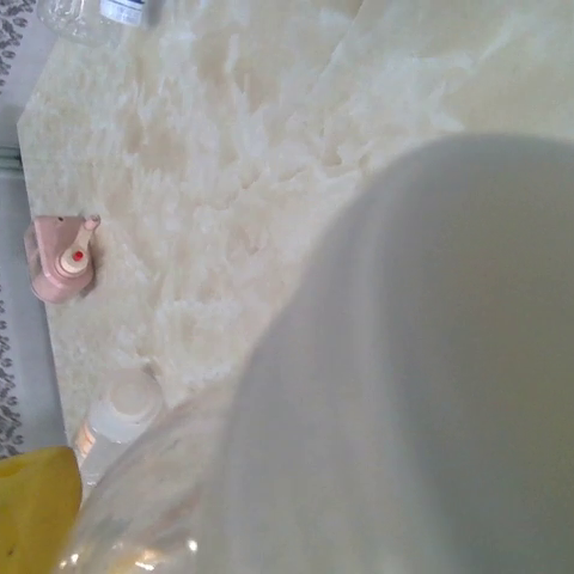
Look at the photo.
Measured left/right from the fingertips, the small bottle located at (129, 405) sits 12.2 centimetres left.
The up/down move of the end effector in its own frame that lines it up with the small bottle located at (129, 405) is 19.7 centimetres down.
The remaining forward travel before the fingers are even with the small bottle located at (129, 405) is 26.0 centimetres.
